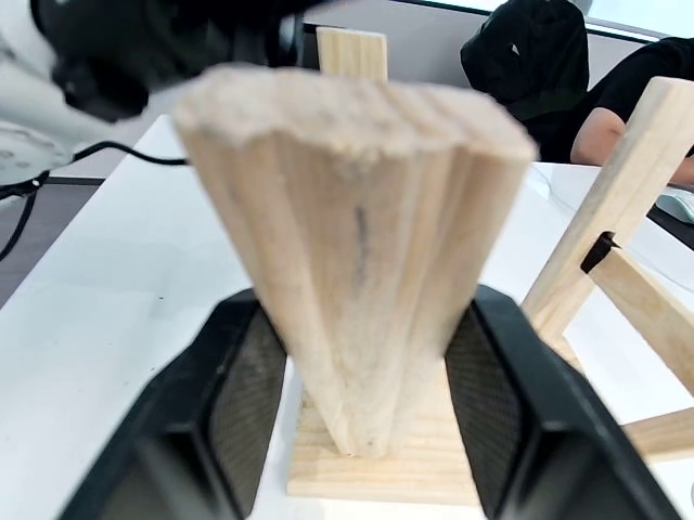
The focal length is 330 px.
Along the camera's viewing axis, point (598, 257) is 8.4 in out.
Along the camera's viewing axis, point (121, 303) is 11.5 in out.
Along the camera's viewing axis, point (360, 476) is 7.5 in out.
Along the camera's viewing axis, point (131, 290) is 12.0 in out.
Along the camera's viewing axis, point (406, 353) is 3.2 in out.
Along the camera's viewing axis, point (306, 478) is 7.5 in out.
